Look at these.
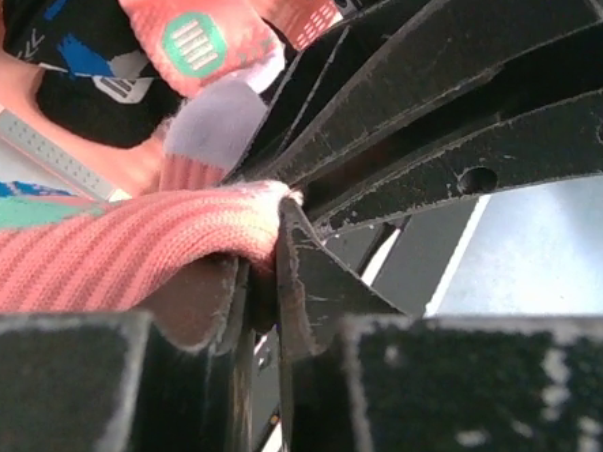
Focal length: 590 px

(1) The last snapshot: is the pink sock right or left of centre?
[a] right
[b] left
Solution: b
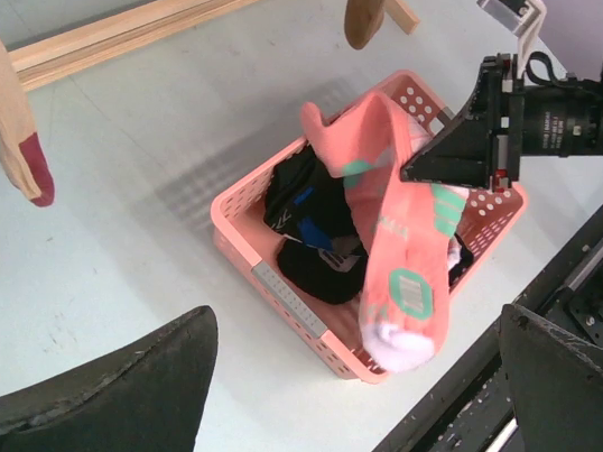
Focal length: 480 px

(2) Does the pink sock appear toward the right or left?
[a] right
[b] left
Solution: a
